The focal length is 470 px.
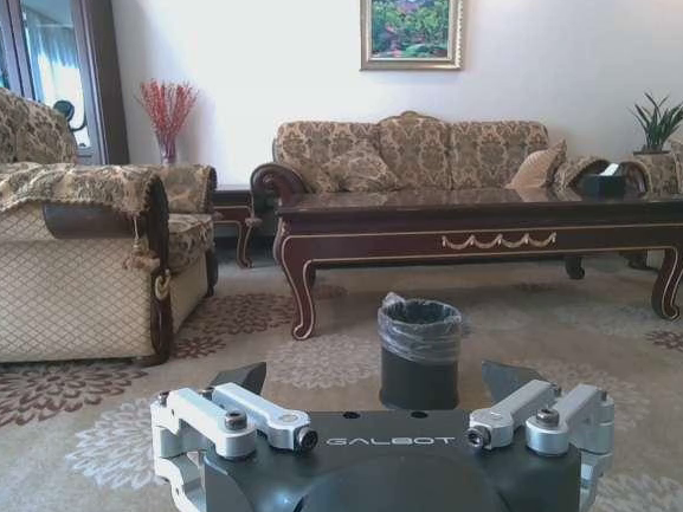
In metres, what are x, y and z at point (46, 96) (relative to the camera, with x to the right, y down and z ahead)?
(-1.995, -1.083, 3.193)

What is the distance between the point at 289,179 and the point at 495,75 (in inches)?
78.71

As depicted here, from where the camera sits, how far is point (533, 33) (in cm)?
363.0

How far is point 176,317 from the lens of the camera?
179.6 cm

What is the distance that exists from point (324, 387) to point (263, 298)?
3.300 feet

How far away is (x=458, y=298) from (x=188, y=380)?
1325 mm

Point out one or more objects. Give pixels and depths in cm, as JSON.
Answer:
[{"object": "bin", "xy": [419, 350], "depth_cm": 119.9}, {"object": "dark box", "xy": [597, 183], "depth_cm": 195.3}]

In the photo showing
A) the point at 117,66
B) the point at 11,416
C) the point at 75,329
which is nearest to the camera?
the point at 11,416

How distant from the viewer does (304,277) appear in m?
1.766

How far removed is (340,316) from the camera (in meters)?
2.058

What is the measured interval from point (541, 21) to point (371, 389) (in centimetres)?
347.8

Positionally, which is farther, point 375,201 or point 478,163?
point 478,163

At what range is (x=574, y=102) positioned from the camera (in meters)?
3.745

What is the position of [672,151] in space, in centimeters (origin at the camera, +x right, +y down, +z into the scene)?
(187.7, -59.0, 258.8)

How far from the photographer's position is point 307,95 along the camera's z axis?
3624mm

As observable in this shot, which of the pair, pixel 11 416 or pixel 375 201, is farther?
pixel 375 201

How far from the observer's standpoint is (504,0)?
11.712 feet

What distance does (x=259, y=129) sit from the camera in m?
3.654
